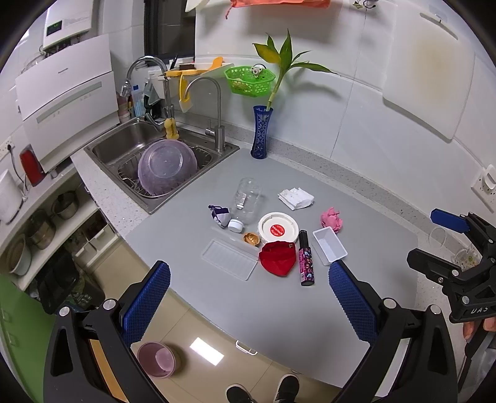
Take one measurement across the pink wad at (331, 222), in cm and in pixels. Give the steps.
Actual span ≈ 5.6 cm
Endpoints: (327, 210), (335, 232)
Span in pixels = sqrt((335 - 327)^2 + (232 - 210)^2) = 23 px
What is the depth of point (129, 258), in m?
1.188
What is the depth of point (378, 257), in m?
0.397
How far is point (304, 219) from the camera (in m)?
0.466
